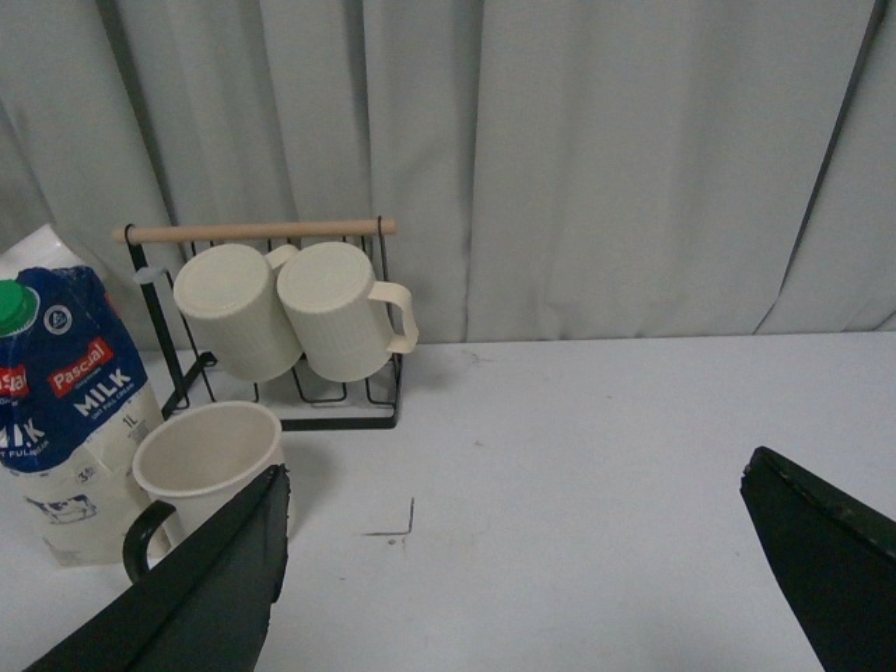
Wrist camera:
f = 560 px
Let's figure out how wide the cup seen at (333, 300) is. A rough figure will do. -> 0.09 m.
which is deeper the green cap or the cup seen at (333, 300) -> The cup.
